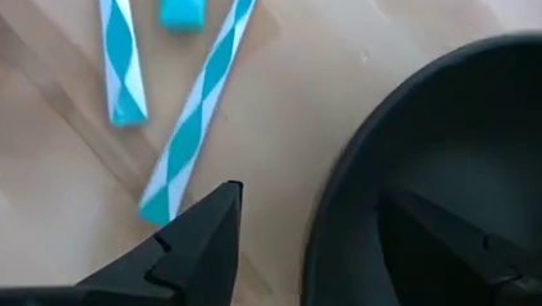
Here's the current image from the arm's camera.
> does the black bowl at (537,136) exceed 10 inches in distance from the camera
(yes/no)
No
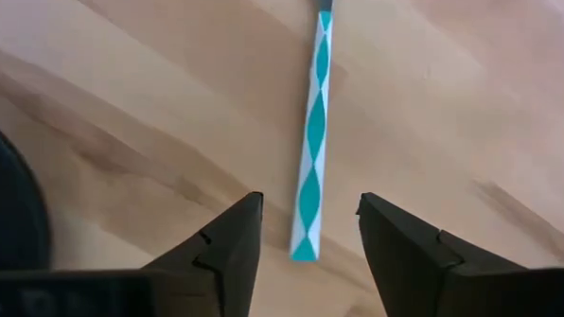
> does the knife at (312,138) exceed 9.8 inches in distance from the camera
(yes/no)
No
